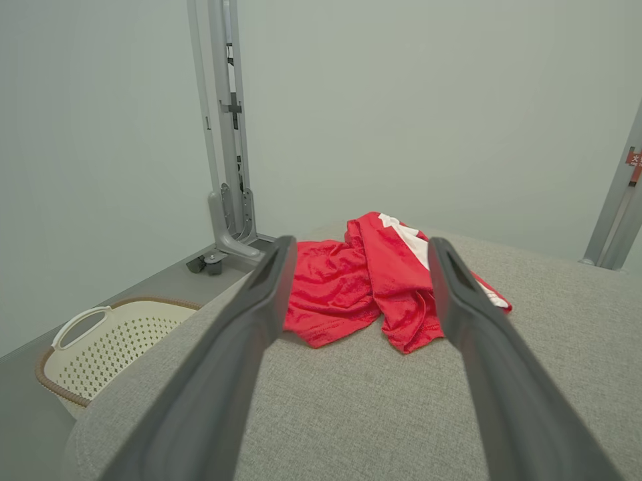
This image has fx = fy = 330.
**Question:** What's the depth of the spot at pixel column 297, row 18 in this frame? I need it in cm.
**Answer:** 80.7

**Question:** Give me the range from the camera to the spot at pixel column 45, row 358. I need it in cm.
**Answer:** 59.8

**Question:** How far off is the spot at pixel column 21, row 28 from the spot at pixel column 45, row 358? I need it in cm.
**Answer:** 57.4

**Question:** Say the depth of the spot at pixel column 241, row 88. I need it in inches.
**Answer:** 38.3

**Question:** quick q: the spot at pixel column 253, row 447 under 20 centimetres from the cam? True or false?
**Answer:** False.

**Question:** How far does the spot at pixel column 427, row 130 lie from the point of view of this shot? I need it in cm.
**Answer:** 76.9

